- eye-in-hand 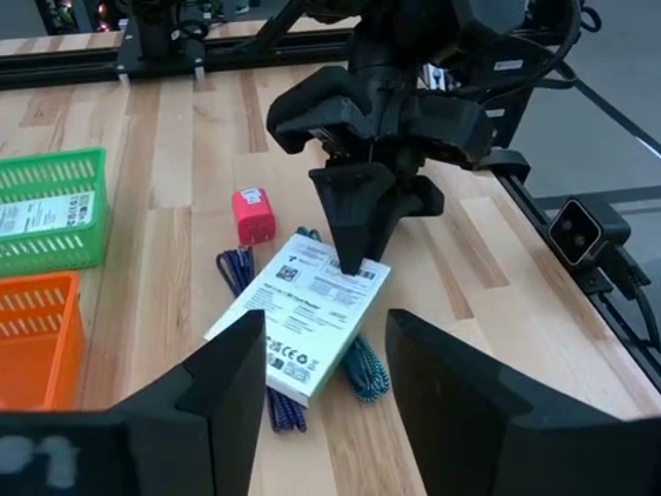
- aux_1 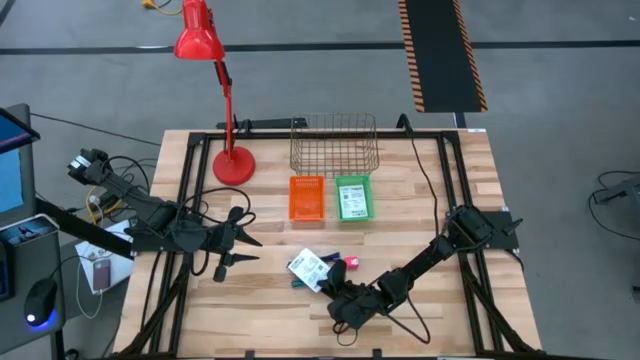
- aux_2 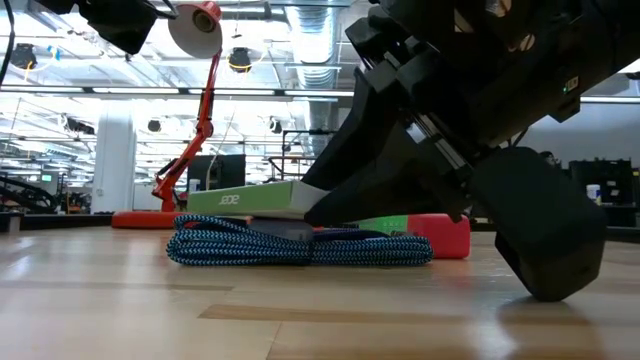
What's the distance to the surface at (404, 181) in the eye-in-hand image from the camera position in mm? Depth: 349 mm.
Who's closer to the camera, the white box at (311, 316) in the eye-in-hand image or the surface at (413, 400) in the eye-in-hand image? The surface at (413, 400) in the eye-in-hand image is the nearer one.
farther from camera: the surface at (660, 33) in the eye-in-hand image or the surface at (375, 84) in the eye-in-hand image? The surface at (660, 33) in the eye-in-hand image is further.
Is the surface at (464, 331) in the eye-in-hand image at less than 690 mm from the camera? Yes.
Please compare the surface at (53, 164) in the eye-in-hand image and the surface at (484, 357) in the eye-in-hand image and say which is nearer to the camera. The surface at (484, 357) in the eye-in-hand image, by the look of it.
